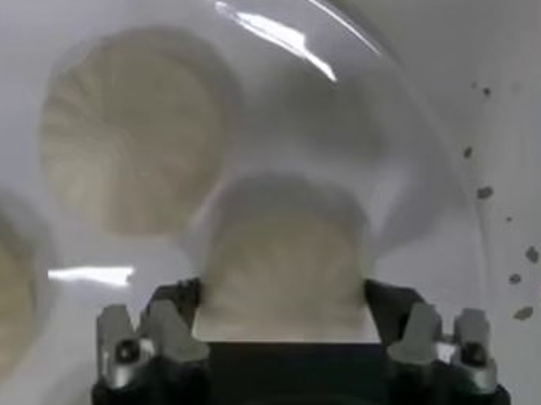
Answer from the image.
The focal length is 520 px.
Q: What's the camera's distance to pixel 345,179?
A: Estimated at 9.6 in.
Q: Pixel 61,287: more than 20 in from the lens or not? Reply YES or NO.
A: NO
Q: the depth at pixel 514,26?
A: Around 9.9 in.
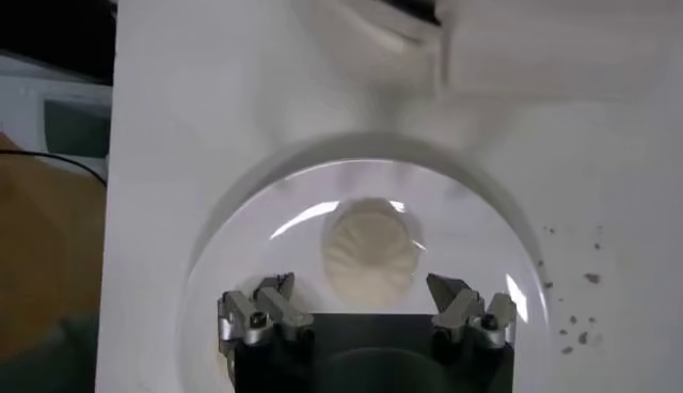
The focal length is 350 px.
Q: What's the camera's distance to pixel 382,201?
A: Estimated at 11.6 in.
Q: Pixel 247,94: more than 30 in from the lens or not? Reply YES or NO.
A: NO
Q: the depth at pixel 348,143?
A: Around 12.0 in.
